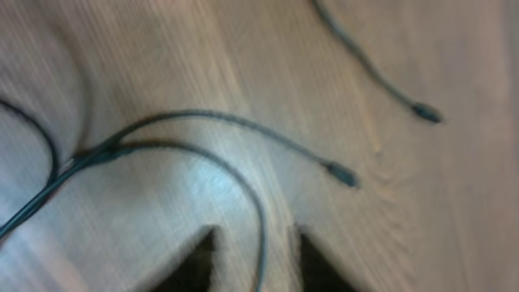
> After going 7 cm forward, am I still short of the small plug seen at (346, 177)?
Yes
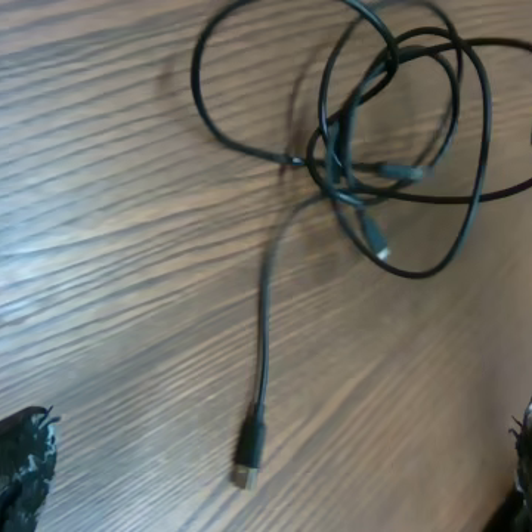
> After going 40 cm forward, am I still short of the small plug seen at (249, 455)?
No
